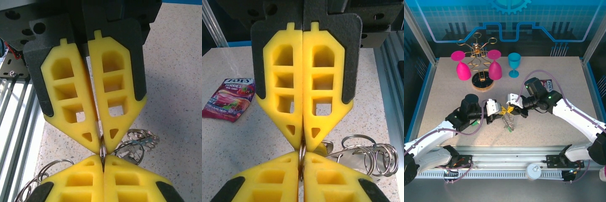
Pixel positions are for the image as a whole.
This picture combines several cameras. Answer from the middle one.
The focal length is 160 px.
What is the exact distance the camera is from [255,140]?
36.0 cm

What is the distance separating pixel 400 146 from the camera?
310mm

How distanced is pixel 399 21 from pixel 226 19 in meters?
0.70

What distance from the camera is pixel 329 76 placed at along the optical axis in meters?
0.08

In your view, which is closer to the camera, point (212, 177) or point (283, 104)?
point (283, 104)

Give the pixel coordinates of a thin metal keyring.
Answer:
(302, 155)

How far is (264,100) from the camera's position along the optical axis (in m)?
0.09

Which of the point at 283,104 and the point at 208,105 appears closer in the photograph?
the point at 283,104

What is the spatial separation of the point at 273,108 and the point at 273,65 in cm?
2.3

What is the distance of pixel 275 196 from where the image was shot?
60 mm

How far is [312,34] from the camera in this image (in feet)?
0.25

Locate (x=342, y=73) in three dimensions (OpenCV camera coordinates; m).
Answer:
(0.019, -0.013, 0.078)

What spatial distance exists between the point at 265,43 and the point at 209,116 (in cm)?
41.4

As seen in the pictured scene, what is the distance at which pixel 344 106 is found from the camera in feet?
0.27

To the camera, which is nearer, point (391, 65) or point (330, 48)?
point (330, 48)

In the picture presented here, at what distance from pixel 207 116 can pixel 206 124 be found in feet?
0.07

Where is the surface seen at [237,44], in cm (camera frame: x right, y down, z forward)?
(-31.6, -27.3, 77.8)

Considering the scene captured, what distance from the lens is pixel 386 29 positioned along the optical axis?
0.352ft
